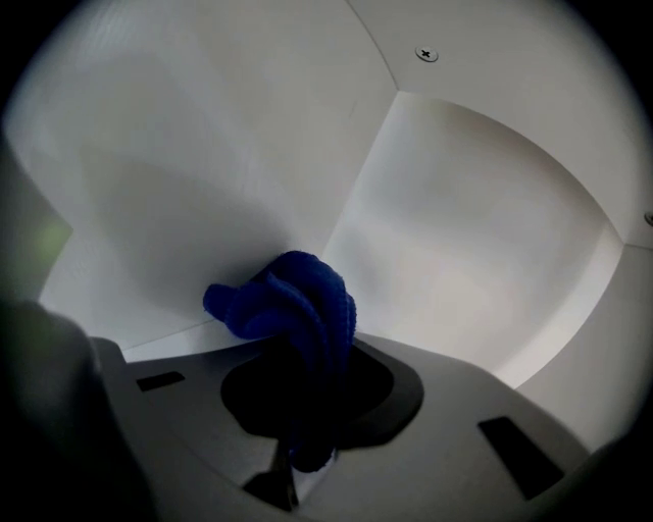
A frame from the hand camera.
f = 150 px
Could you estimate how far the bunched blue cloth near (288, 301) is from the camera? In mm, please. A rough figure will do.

Relative to the camera, the bunched blue cloth near (288, 301) sits at a depth of 87 mm.

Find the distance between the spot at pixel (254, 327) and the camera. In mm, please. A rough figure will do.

As far as I can tell, the spot at pixel (254, 327) is 88 mm from the camera.

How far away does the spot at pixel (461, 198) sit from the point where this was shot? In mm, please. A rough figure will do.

In this image, the depth of the spot at pixel (461, 198) is roughly 105 mm.

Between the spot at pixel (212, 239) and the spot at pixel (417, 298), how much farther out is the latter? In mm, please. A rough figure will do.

How much farther the spot at pixel (417, 298) is than the spot at pixel (212, 239) from the camera: 52 mm.

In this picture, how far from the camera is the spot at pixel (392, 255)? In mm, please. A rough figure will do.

The range from the camera to the spot at pixel (392, 255) is 144 mm.

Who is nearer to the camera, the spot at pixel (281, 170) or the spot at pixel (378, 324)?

Of the spot at pixel (281, 170) and the spot at pixel (378, 324), the camera is closer to the spot at pixel (281, 170).

